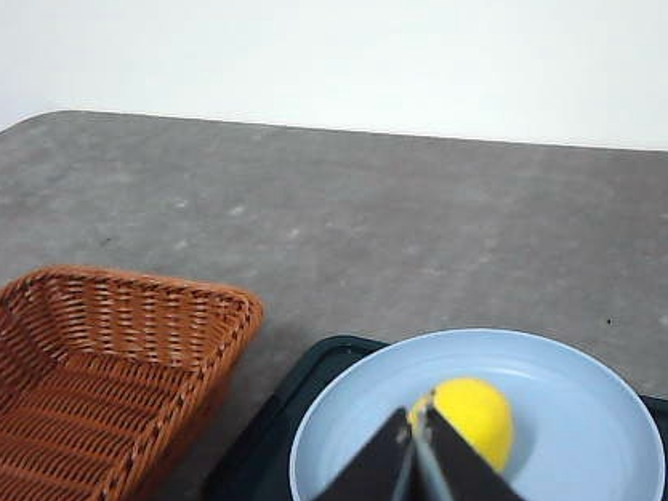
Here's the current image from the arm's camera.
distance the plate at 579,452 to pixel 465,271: 21 centimetres
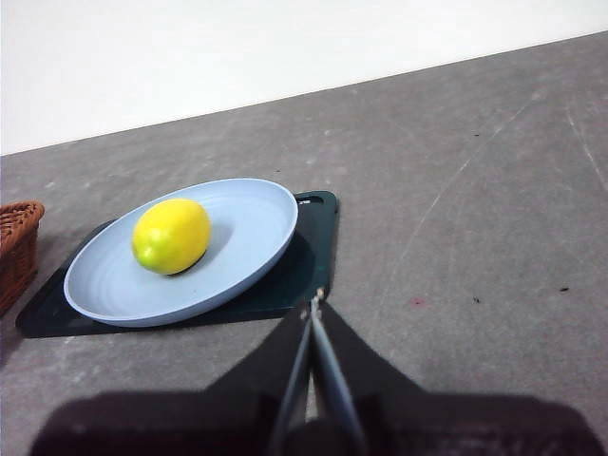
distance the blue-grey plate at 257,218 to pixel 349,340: 30 centimetres
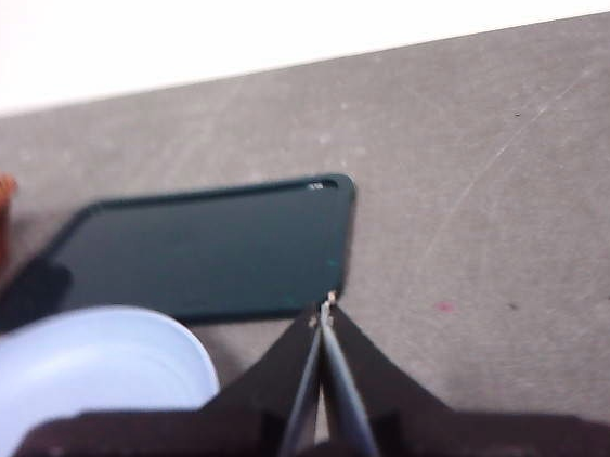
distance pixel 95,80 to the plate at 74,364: 61 centimetres
